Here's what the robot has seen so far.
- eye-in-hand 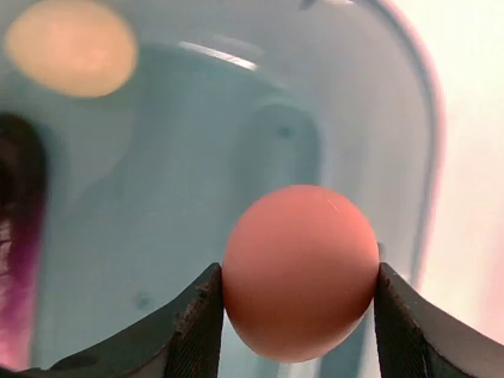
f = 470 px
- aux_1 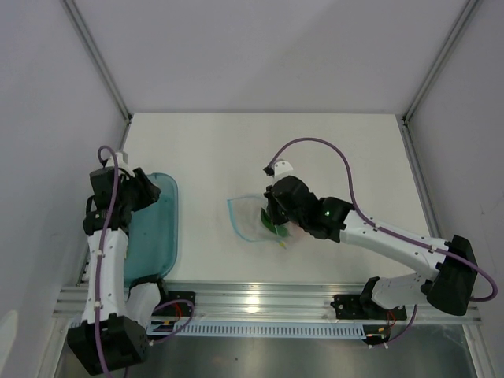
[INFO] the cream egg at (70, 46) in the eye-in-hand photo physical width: 6 centimeters
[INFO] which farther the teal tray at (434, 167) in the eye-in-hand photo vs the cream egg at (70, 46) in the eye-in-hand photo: The teal tray
